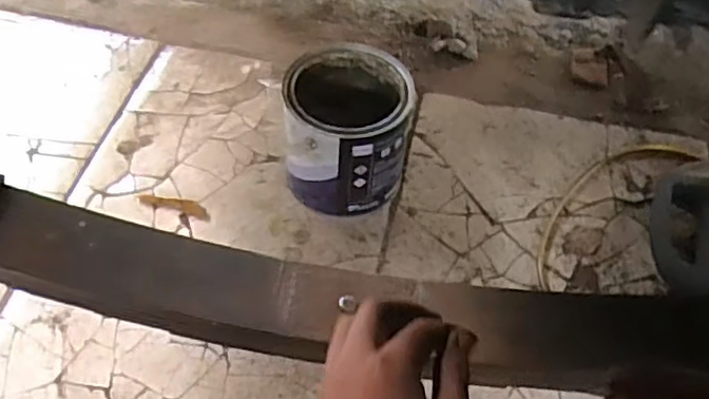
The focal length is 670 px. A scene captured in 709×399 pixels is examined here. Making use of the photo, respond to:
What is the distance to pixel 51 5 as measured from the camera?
38.80 inches

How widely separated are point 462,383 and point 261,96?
0.634 m

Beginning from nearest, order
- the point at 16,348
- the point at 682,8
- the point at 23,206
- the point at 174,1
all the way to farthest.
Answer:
the point at 682,8, the point at 23,206, the point at 16,348, the point at 174,1

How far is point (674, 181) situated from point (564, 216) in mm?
133

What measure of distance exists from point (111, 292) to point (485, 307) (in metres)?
0.265

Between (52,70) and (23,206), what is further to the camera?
(52,70)

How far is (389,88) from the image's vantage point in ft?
2.616

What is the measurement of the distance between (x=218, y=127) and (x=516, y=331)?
544 mm

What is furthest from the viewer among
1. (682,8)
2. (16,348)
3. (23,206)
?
(16,348)

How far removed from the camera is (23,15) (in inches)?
37.91

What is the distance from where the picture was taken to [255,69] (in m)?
0.953

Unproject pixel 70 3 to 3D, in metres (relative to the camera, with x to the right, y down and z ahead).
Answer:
(-0.422, -0.291, 0.995)

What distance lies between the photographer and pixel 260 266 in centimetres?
49.6

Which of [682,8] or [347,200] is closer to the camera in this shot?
[682,8]

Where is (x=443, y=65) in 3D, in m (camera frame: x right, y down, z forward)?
(0.129, -0.193, 0.970)

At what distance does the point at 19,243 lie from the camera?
0.446 meters

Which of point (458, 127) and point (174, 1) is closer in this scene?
point (458, 127)

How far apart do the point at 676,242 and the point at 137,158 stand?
0.665 m

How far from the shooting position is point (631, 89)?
3.069 feet

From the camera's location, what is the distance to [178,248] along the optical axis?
1.594 ft

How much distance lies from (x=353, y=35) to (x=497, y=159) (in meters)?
0.297

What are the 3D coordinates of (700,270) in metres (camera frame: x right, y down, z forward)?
(0.386, 0.080, 0.748)

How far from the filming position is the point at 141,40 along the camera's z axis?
3.165 feet
